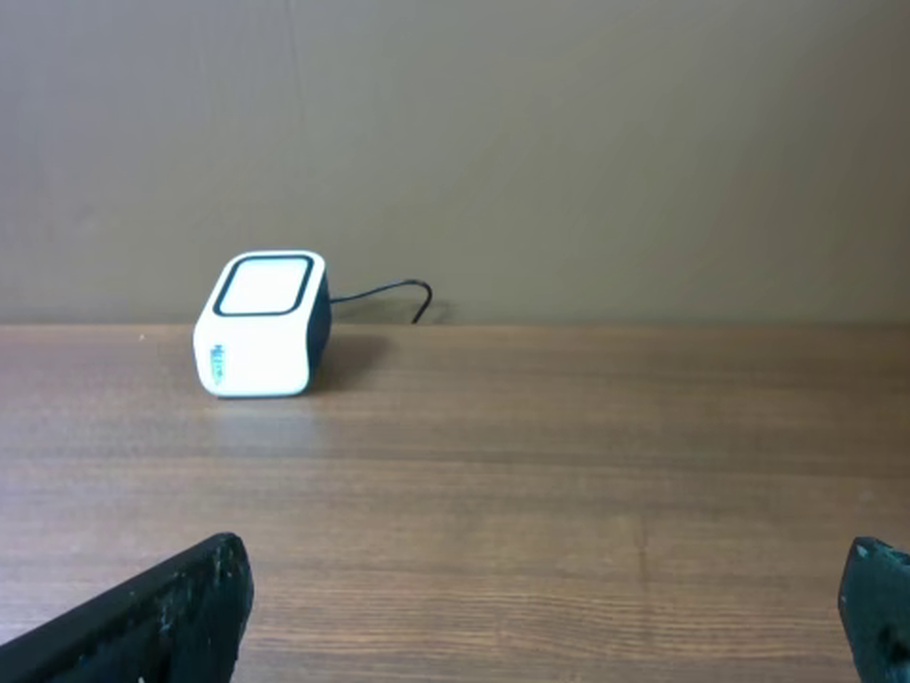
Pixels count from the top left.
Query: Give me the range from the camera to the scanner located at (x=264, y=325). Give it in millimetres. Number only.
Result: 482
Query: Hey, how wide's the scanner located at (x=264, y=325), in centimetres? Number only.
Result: 10.4
